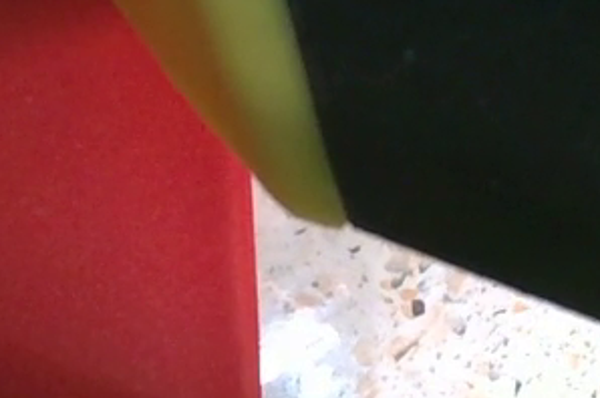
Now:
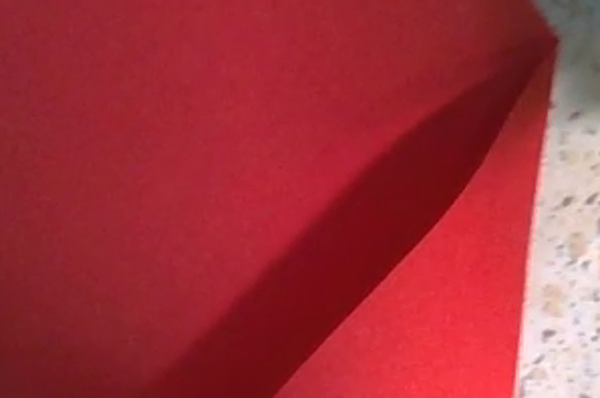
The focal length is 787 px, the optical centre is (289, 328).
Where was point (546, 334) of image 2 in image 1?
hidden
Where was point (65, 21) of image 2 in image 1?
out of view
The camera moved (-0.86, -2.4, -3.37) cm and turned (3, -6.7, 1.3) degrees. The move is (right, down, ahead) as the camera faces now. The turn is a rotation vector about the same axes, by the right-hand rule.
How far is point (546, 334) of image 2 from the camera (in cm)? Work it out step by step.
In image 1: hidden, so can't triangulate
Depth ~ 12.1 cm
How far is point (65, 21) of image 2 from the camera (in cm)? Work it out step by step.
In image 1: out of view, so can't triangulate
Depth ~ 8.6 cm
